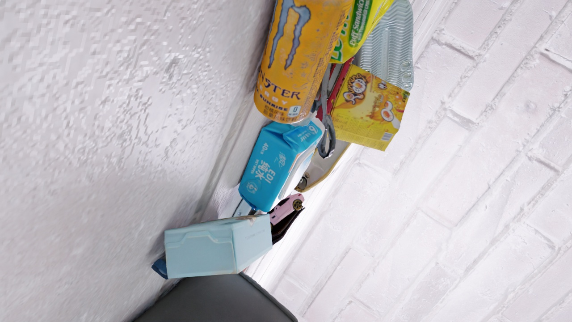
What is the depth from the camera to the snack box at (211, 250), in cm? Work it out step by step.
Opposite edges: (165, 252), (272, 241)
True size across the view: about 12.6 cm
Size in pixels = sqrt((272 - 165)^2 + (252 - 241)^2) = 108 px
Focal length: about 410 px
Depth = focal length * true size / size in pixels = 410 * 12.6 / 108 = 47.8 cm
